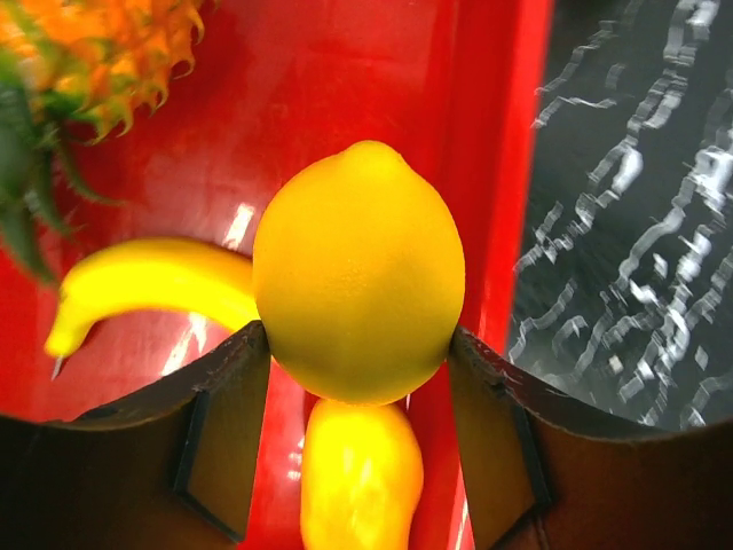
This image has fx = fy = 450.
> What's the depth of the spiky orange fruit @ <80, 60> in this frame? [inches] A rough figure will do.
approximately 6 inches
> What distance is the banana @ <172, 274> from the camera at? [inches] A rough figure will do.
approximately 8 inches
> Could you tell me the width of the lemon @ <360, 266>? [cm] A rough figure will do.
approximately 6 centimeters
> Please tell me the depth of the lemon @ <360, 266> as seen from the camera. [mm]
approximately 112 millimeters
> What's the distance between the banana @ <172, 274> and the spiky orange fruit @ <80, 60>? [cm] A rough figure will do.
approximately 9 centimeters
